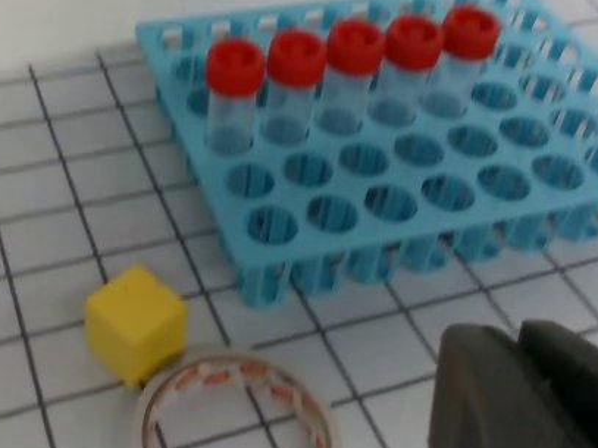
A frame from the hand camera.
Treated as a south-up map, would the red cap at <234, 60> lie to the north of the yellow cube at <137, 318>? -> no
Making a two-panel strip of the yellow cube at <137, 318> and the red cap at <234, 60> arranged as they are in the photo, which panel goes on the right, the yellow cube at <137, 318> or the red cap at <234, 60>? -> the red cap
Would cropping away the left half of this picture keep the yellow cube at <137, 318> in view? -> no
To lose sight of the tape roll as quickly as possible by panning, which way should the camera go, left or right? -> right
